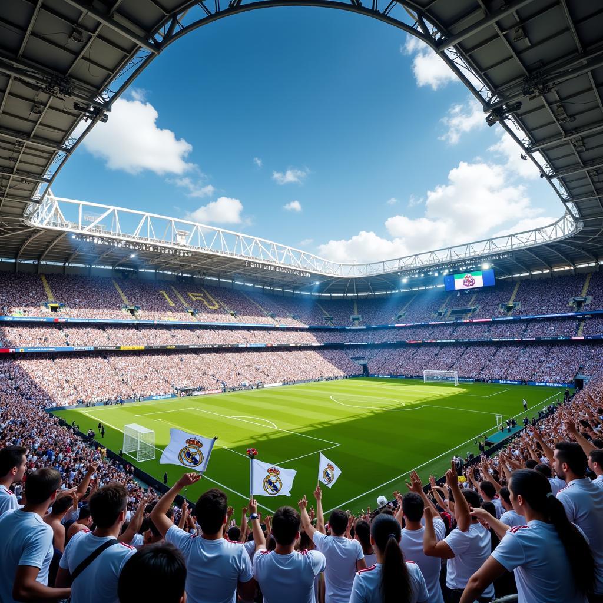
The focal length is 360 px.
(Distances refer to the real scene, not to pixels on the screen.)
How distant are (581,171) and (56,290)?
52164 mm

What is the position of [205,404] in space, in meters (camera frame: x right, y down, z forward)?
(-9.94, 10.67, 37.59)

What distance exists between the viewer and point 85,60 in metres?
13.1

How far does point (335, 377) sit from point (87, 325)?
1432 inches

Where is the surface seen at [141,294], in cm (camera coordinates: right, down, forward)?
(-2292, -97, 5191)

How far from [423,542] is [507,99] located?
1688 cm

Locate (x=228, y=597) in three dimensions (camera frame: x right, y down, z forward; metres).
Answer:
(-0.69, 2.78, 3.39)

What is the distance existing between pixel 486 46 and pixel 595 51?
11.3 feet

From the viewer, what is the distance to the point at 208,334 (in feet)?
177

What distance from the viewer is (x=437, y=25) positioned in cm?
1198

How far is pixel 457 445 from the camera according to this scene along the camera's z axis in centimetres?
2348

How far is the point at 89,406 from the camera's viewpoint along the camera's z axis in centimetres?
3628

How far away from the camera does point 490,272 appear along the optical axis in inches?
2132

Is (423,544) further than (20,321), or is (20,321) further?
(20,321)

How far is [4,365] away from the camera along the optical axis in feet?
116

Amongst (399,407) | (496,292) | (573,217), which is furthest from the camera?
(496,292)

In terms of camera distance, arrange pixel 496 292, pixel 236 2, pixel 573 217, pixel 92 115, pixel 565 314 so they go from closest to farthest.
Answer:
pixel 236 2, pixel 92 115, pixel 573 217, pixel 565 314, pixel 496 292

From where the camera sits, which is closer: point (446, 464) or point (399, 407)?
point (446, 464)

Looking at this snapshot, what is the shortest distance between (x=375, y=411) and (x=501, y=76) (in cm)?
2715

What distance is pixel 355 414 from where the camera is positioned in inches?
1292

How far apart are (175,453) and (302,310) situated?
65.7 metres

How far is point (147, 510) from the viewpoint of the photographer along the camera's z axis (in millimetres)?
10461

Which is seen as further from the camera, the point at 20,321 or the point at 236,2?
the point at 20,321
